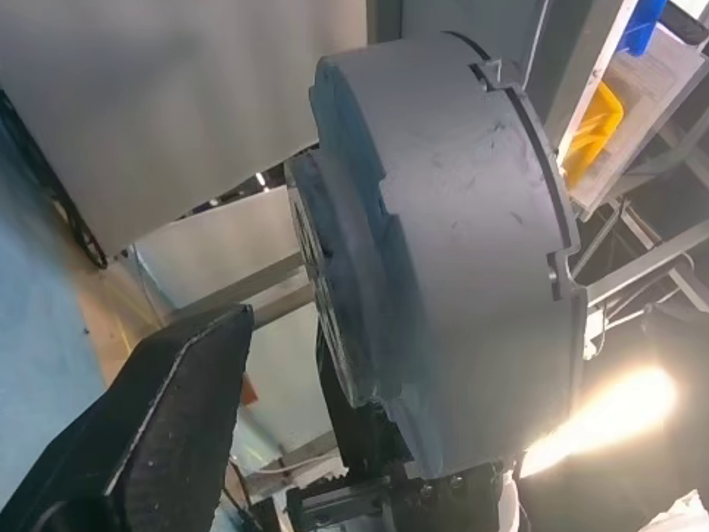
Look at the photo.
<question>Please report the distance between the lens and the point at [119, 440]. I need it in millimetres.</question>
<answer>Roughly 63 millimetres</answer>
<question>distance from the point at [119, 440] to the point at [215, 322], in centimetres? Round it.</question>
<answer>Roughly 3 centimetres</answer>
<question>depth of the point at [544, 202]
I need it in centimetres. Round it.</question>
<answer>Roughly 9 centimetres</answer>
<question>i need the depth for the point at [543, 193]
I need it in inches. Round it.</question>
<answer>Roughly 3 inches</answer>
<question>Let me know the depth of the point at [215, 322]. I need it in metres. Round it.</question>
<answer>Roughly 0.09 metres</answer>
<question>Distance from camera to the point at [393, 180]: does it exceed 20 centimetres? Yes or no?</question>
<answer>No</answer>
